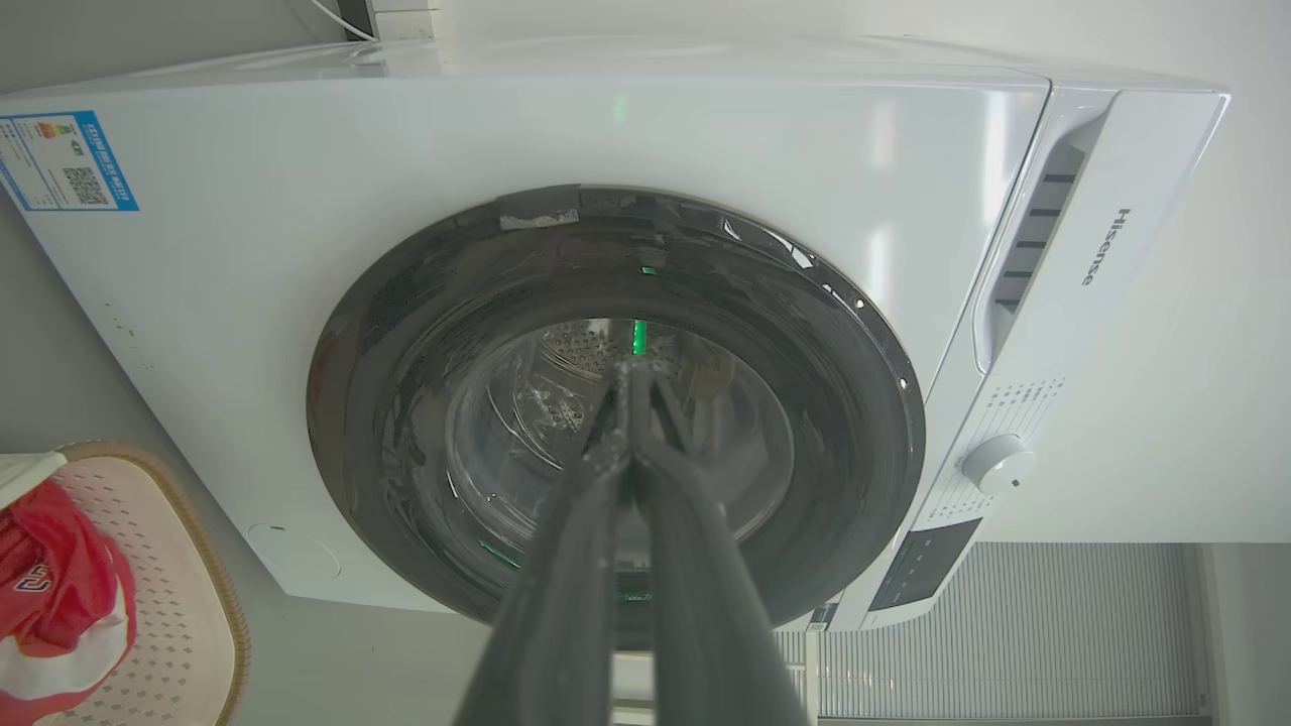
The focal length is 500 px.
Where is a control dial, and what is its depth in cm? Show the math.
Pixel: (999, 465)
Edges: (976, 486), (1021, 441)
Size in the image = sqrt((1021 - 976)^2 + (486 - 441)^2) = 64 px
Actual size ≈ 5.7 cm
Depth = focal length * actual size / size in the image = 500 * 5.7 / 64 = 44.5 cm
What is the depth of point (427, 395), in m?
0.375
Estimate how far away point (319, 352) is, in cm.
36.5
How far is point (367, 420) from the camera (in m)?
0.384
